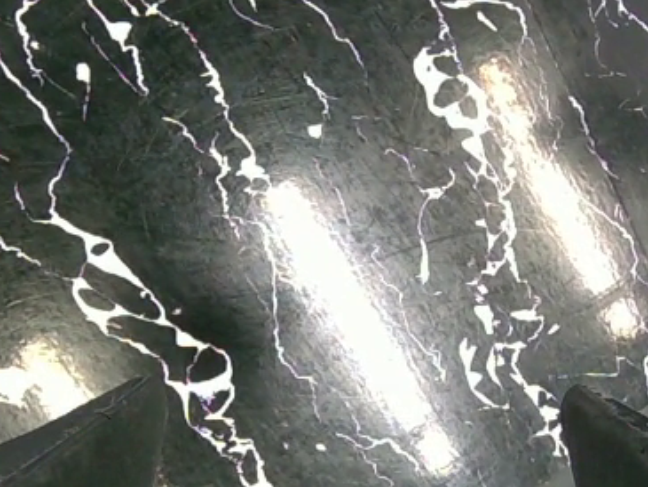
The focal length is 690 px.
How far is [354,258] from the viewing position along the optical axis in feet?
0.966

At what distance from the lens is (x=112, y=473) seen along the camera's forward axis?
0.393 feet

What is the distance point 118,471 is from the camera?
12.3 centimetres

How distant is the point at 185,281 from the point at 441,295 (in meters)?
0.109

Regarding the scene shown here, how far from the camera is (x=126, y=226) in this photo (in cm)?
27.5

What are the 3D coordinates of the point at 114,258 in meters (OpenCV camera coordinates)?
(-0.080, 0.006, 0.274)

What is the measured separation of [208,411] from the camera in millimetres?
282

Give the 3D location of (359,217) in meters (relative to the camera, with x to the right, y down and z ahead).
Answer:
(0.015, -0.010, 0.295)

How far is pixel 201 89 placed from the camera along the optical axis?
28.1 centimetres

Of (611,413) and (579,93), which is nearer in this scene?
(611,413)

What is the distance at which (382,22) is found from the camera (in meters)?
0.296

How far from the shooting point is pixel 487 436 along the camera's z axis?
0.309m

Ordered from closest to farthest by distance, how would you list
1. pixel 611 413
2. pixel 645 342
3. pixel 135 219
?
pixel 611 413 < pixel 135 219 < pixel 645 342

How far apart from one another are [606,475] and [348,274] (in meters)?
0.182

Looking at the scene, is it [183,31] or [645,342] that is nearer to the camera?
[183,31]

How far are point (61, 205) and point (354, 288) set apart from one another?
0.390ft

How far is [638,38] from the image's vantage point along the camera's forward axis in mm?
323

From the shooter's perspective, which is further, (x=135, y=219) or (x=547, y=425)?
(x=547, y=425)

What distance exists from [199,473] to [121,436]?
16.8 centimetres

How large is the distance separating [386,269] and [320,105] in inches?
2.87

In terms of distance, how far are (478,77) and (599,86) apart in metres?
0.061

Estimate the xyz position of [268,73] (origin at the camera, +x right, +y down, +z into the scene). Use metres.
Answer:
(-0.021, -0.067, 0.287)

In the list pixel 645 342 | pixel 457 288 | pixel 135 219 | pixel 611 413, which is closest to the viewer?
pixel 611 413
